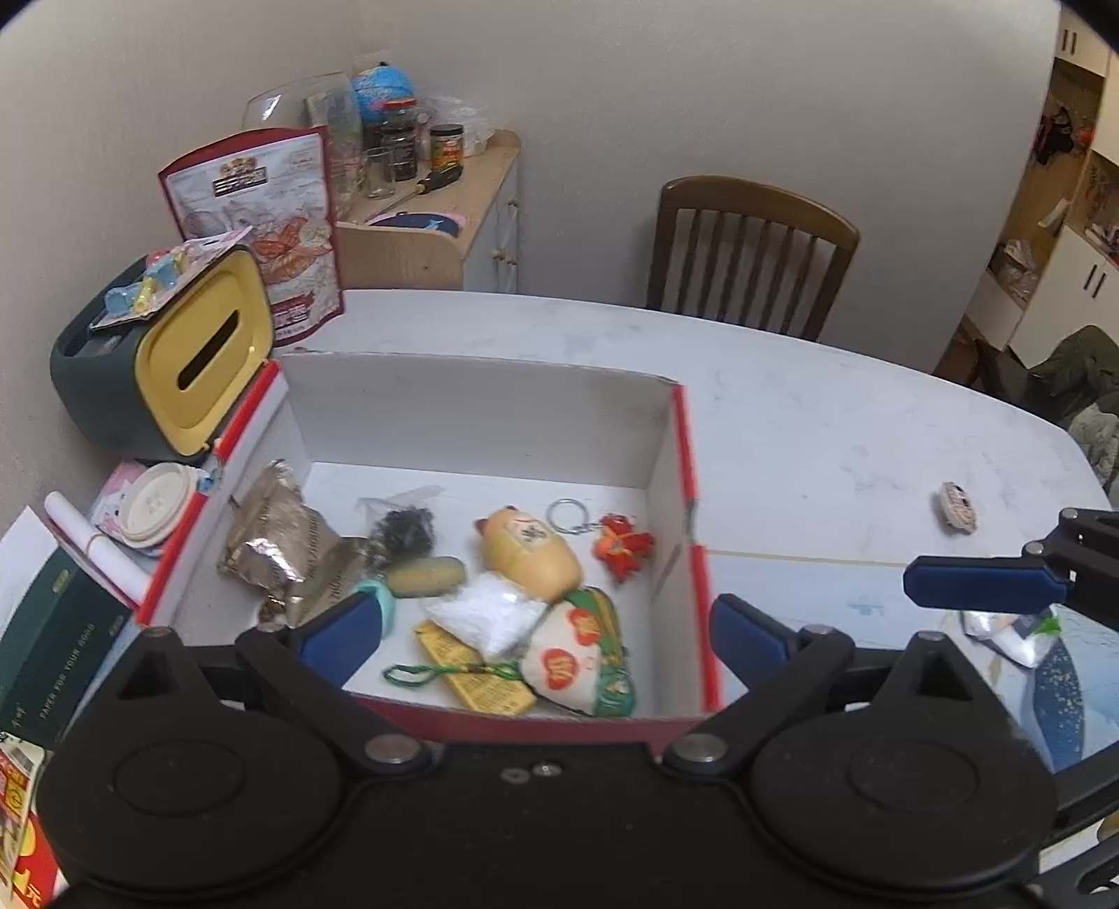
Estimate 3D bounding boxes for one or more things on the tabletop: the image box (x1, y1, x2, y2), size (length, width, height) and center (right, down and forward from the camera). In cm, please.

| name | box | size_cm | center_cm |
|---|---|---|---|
| small wrapped snack | [219, 460, 340, 603] | [9.2, 6.2, 7.0] | [-17.5, 5.7, 31.4] |

